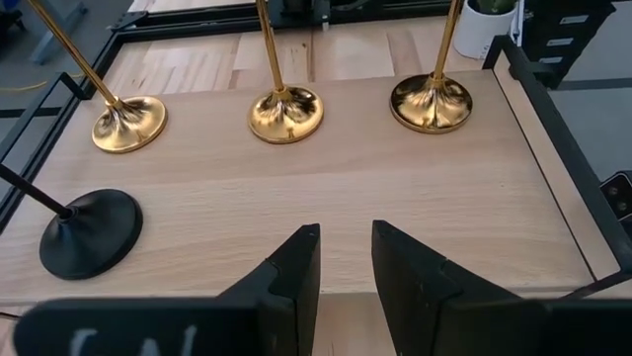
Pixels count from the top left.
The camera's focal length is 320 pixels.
The offset in depth of the surface at (x=507, y=59) relative to the surface at (x=179, y=282) is 6.2 centimetres.
Seen from the camera, the surface at (x=138, y=174) lies at a depth of 26.1 centimetres.
The surface at (x=193, y=231) has a depth from the camera of 22.7 centimetres.
The distance between the lens and the surface at (x=39, y=283) is 21.5 centimetres.
